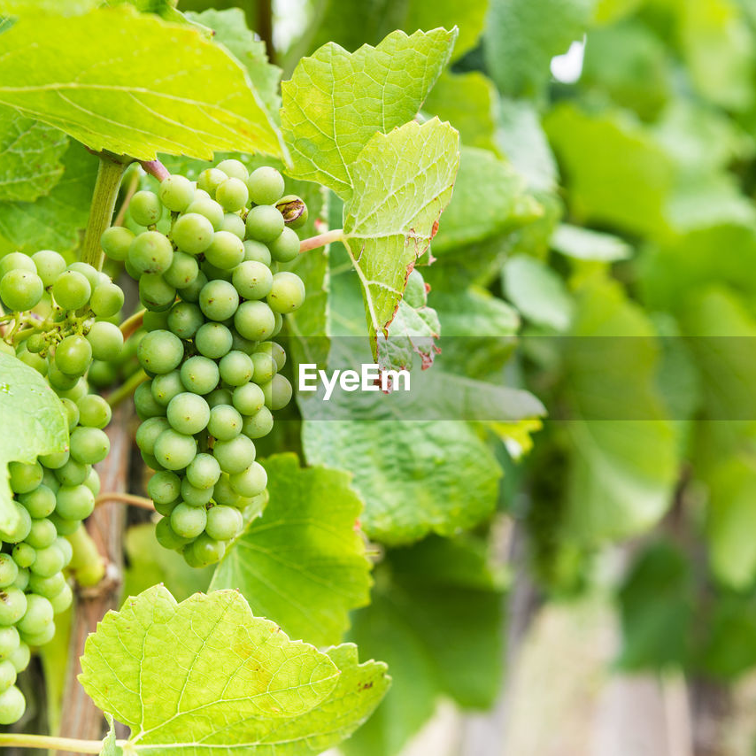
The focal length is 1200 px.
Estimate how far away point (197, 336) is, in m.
0.374
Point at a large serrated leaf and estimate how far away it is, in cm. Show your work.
Location: (397, 210)
Edges: (373, 351), (422, 124)
Apparent size = √((422 − 373)² + (351 − 124)²) = 232 px
Physical size ≈ 7.6 cm
Distance from the camera = focal length × physical size ÷ apparent size = 1200 × 7.6 ÷ 232 = 39.3 cm
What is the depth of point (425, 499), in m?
0.546
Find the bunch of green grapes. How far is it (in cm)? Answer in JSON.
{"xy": [42, 484], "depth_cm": 38.3}
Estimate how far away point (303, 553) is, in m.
0.489
